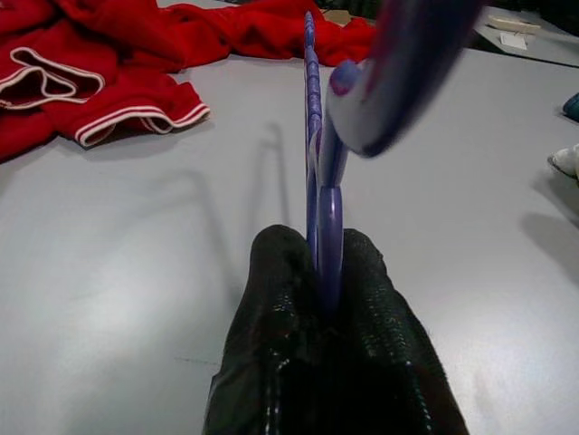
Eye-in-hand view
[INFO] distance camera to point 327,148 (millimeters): 67
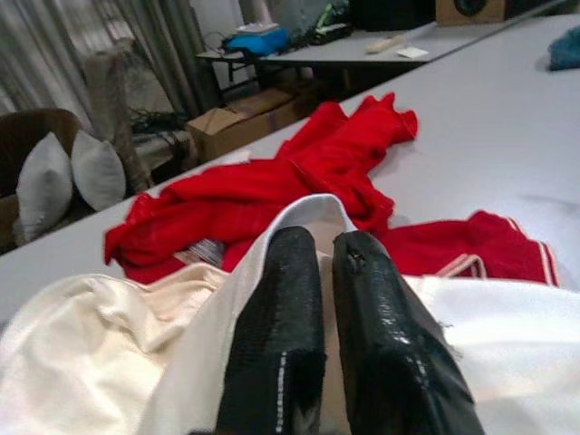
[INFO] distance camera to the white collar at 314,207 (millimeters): 111
